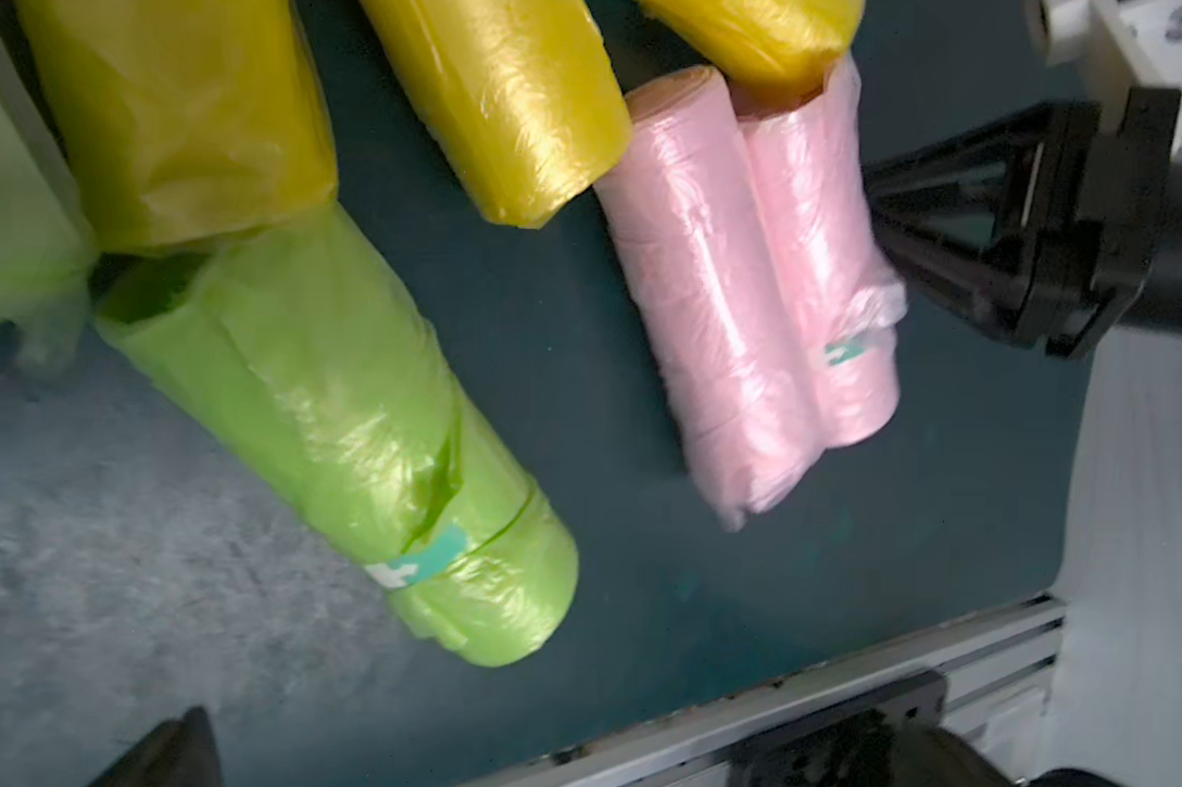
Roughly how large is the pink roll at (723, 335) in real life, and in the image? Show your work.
Physical size ≈ 15.0 cm
Endpoints: (644, 86), (777, 503)
Size in the image = √((777 − 644)² + (503 − 86)²) = 438 px
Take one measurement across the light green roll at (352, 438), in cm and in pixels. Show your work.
Physical size ≈ 4.7 cm
Endpoints: (291, 503), (439, 349)
Size in the image = √((439 − 291)² + (503 − 349)²) = 214 px
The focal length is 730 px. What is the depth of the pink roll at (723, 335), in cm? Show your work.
Distance = focal length × physical size / size in the image = 730 × 15.0 / 438 = 25.0 cm
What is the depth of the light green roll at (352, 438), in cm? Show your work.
Distance = focal length × physical size / size in the image = 730 × 4.7 / 214 = 16.0 cm
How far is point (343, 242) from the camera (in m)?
0.16
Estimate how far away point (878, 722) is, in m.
0.41
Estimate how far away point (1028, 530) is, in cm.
52.8
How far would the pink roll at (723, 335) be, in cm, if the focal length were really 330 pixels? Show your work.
Distance = focal length × physical size / size in the image = 330 × 15.0 / 438 = 11.3 cm
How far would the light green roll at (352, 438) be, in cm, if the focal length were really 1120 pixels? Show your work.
Distance = focal length × physical size / size in the image = 1120 × 4.7 / 214 = 24.6 cm
